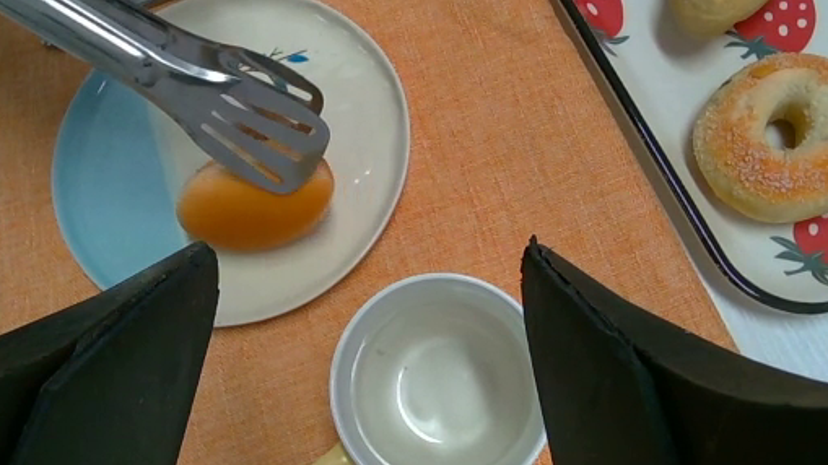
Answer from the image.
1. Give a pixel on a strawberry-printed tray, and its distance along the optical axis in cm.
(640, 90), 36.9 cm
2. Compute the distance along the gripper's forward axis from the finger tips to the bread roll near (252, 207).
around 10.5 cm
